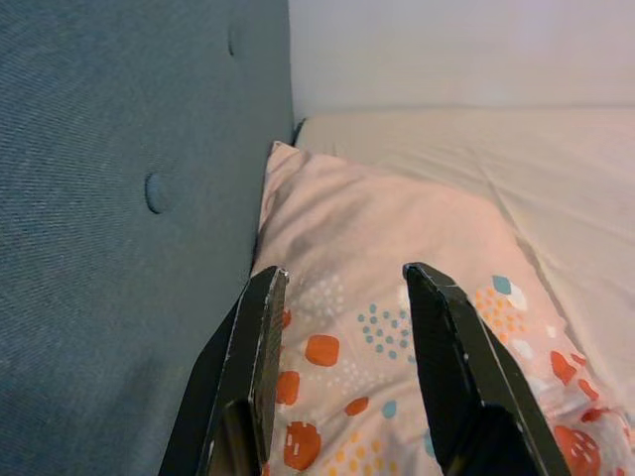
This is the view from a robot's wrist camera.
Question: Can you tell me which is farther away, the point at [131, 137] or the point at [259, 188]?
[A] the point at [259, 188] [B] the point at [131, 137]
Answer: A

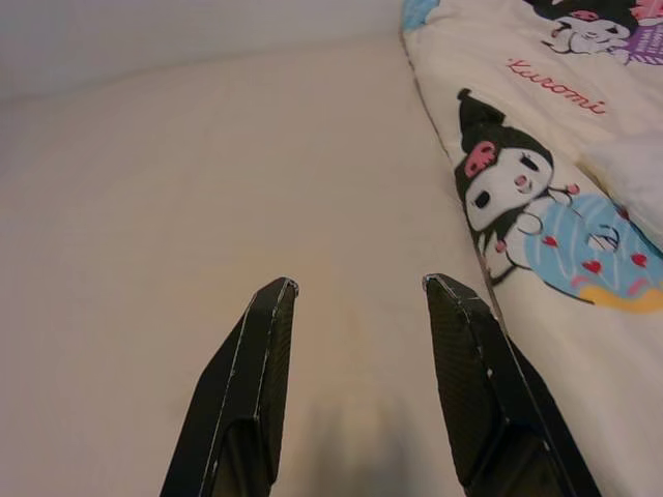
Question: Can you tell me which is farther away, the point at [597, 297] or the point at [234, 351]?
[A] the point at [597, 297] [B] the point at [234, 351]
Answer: A

